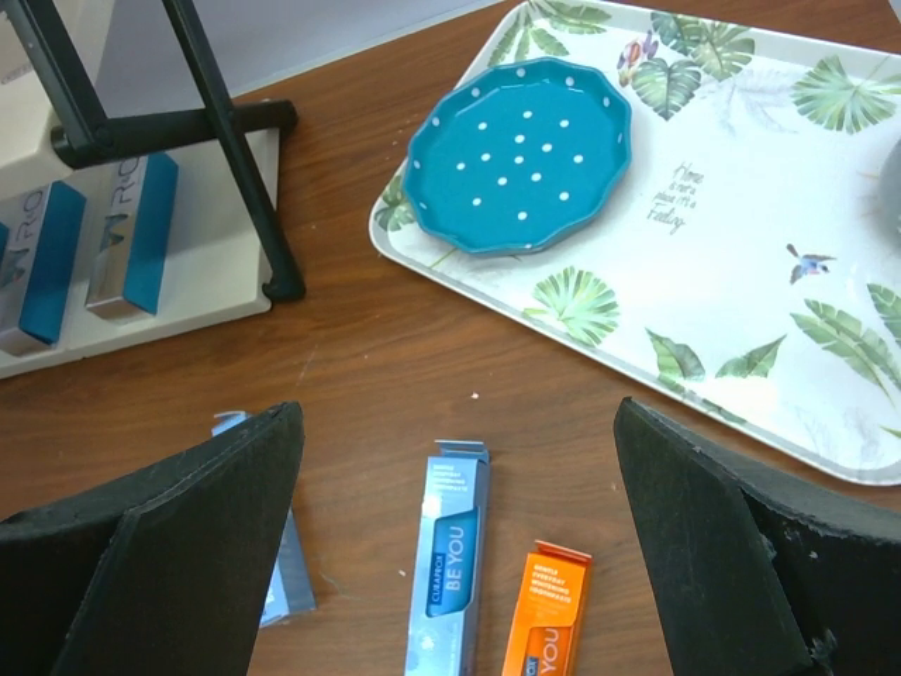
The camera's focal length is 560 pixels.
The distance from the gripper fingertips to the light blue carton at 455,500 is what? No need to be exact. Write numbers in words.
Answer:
twenty-four centimetres
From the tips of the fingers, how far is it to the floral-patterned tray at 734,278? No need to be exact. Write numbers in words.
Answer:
thirty-two centimetres
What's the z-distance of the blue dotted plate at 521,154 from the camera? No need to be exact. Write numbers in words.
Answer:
forty-seven centimetres
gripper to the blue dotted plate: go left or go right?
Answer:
right
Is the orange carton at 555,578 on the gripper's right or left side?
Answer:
right
